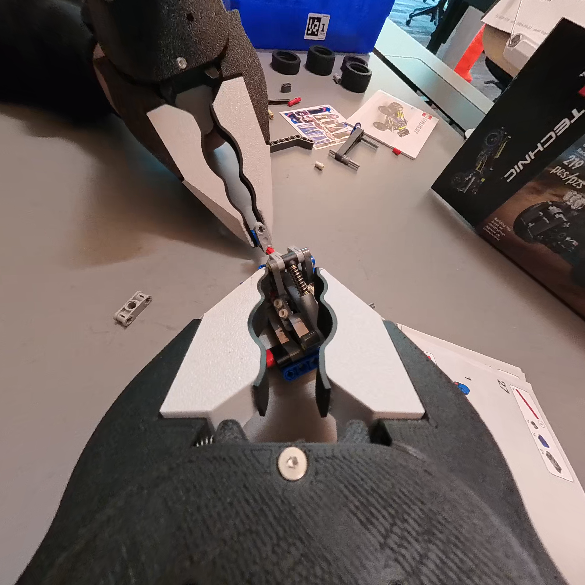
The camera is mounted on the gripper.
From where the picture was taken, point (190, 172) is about 16 cm away.
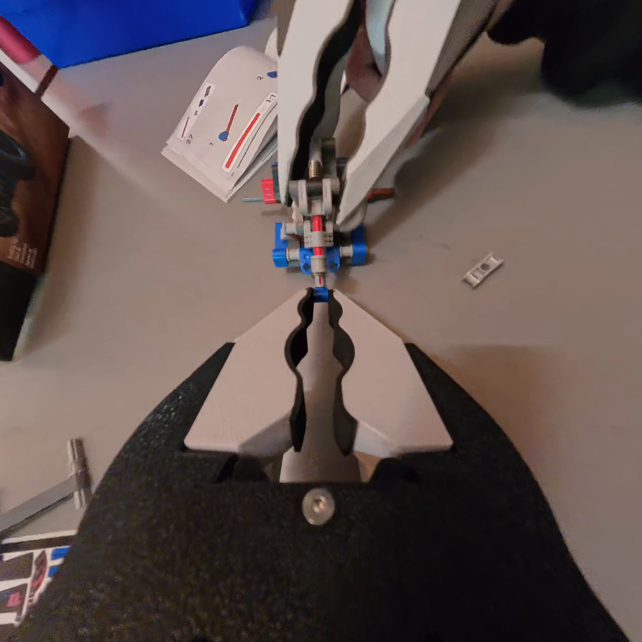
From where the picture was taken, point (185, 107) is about 27 cm away.
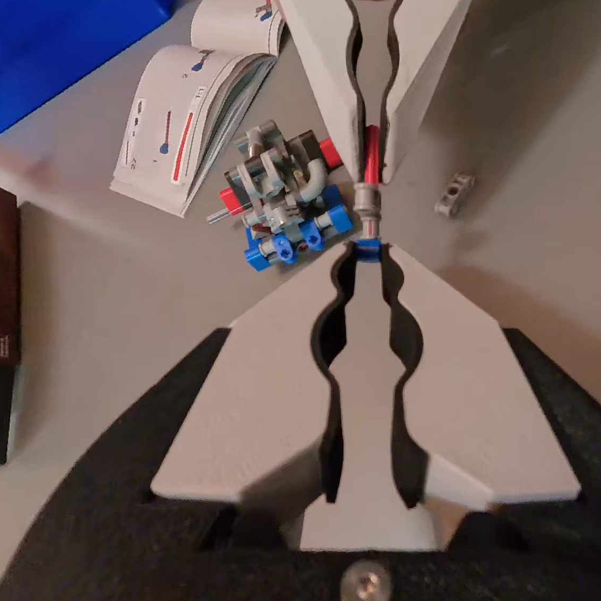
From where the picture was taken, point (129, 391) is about 28 cm away.
